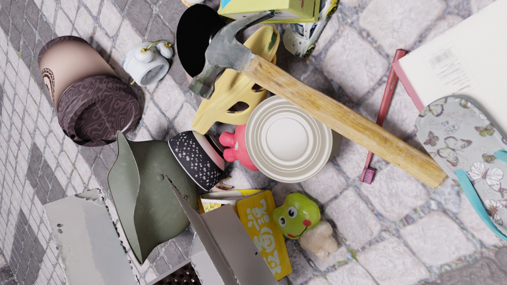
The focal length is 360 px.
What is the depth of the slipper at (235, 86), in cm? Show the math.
Edges: (277, 29), (201, 134)
Actual size across the line of sight ≈ 20.4 cm
Size in pixels = √((277 - 201)² + (134 - 29)²) = 130 px
Depth = focal length × actual size / size in pixels = 360 × 20.4 / 130 = 56.5 cm
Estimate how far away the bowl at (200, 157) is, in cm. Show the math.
Edges: (177, 133), (216, 183)
Actual size across the line of sight ≈ 11.9 cm
Size in pixels = √((216 - 177)² + (183 - 133)²) = 63 px
Depth = focal length × actual size / size in pixels = 360 × 11.9 / 63 = 68.0 cm
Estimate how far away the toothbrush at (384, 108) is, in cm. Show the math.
Edges: (402, 49), (366, 183)
Actual size across the line of sight ≈ 18.5 cm
Size in pixels = √((402 - 366)² + (183 - 49)²) = 139 px
Depth = focal length × actual size / size in pixels = 360 × 18.5 / 139 = 47.9 cm
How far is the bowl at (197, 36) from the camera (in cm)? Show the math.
Edges: (216, 11), (186, 72)
Actual size across the line of sight ≈ 11.6 cm
Size in pixels = √((216 - 186)² + (72 - 11)²) = 68 px
Depth = focal length × actual size / size in pixels = 360 × 11.6 / 68 = 61.4 cm
